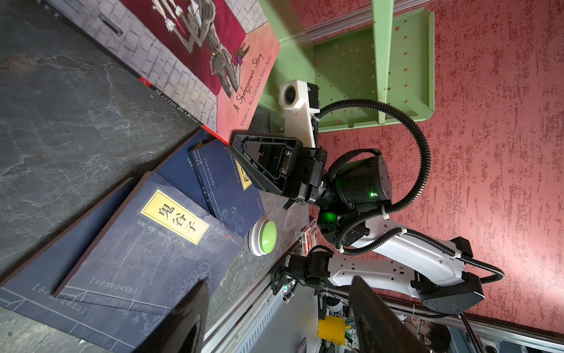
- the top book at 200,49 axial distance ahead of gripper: 12.9 centimetres.
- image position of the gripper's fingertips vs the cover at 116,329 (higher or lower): Higher.
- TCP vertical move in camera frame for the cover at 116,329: Down.
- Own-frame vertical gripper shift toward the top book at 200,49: Up.
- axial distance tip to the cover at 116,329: 5.9 centimetres.
